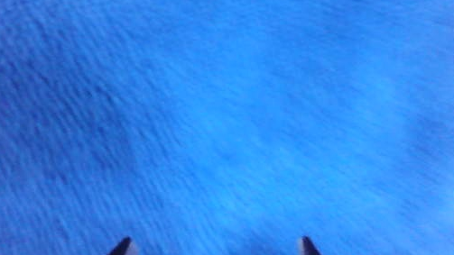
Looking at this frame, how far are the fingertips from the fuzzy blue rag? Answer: 41 mm
